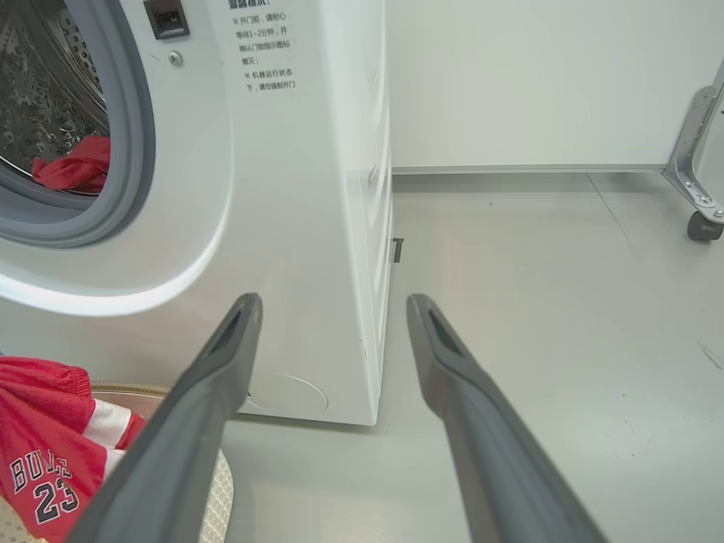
**Question:** At what distance from the camera does point column 345, row 56 appear? Report lengths in cm. Round it.
**Answer:** 23

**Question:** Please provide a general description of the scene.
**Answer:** Two grey gripper fingers extend over a smooth, pale floor beside a white front-loading washing machine with a red item in its drum. At the lower left, a red garment with white and black details rests on a cream basket. A white panel and a metal support with a dark wheel are visible in the background.

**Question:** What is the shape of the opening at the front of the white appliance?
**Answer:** The opening is round.

**Question:** Is point column 407, row 76 farther from the camera than point column 5, row 160, or is it the other way around?
**Answer:** point column 407, row 76

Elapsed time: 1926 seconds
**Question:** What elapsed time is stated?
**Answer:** 1926 seconds

**Question:** checking depth order, the caster at column 701, row 219 or point column 277, row 232 nearer the camera?
**Answer:** point column 277, row 232

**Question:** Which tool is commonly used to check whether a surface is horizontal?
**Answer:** A spirit level

**Question:** Which is nearer in depth, point column 526, row 235 or the washing machine at column 289, row 225?
**Answer:** washing machine at column 289, row 225

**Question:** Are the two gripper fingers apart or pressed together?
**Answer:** The two gripper fingers are apart.

